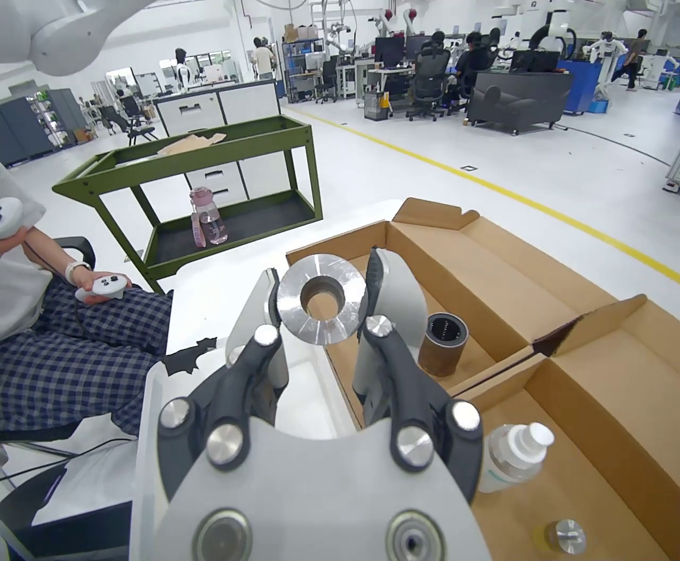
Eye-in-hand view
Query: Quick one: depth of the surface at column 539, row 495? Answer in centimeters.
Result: Approximately 22 cm.
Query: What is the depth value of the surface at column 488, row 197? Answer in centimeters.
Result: 187 cm, roughly.
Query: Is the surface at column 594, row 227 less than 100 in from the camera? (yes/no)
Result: Yes.
